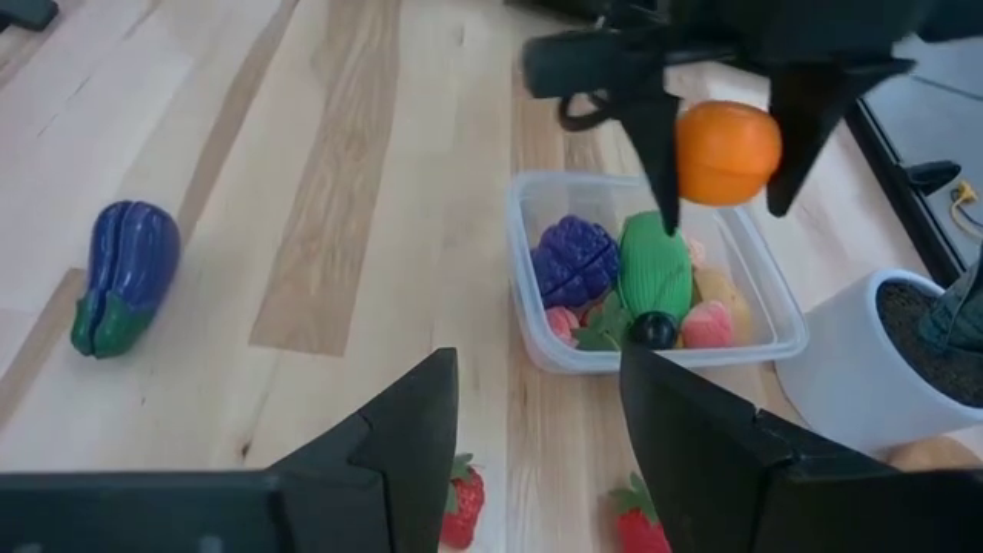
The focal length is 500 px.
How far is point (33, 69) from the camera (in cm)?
28.9
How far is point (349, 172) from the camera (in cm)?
31.8
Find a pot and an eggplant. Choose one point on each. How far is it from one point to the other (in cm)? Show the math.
Pot: pixel (883, 355), depth ≈ 26.7 cm
Eggplant: pixel (126, 274), depth ≈ 21.5 cm
Offset across the image ≈ 37.3 cm
Depth offset = 26.7 − 21.5 = 5.2 cm
Straight-line distance = √(offset across the image² + depth offset²) = √(37.3² + 5.2²) = 37.7 cm
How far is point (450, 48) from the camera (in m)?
0.42
